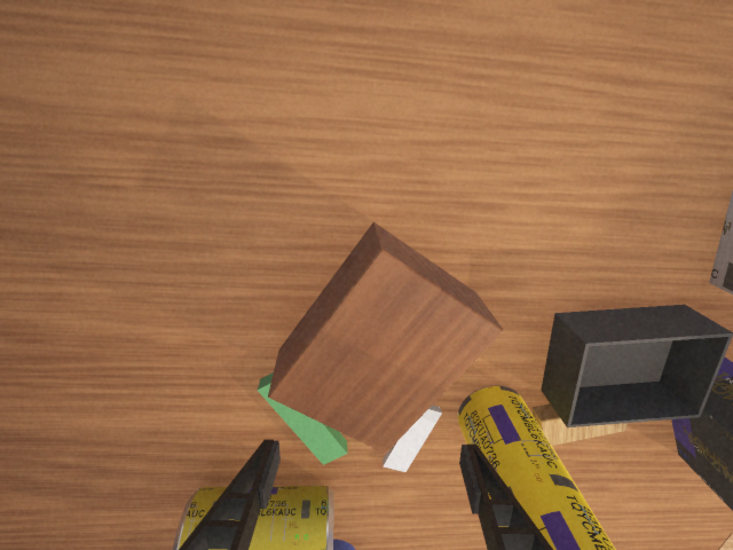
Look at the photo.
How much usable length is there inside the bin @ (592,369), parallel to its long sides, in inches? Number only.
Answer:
4
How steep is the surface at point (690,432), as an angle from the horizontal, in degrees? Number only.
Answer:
90
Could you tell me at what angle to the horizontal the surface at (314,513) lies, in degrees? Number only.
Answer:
83
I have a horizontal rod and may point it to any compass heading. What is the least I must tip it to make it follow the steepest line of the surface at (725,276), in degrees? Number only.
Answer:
90
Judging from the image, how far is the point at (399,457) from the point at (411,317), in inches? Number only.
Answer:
6
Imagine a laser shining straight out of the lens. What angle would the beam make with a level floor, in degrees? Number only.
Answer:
66
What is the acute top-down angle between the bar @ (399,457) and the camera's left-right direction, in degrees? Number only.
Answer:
68
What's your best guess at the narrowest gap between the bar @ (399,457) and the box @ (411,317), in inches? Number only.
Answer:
1
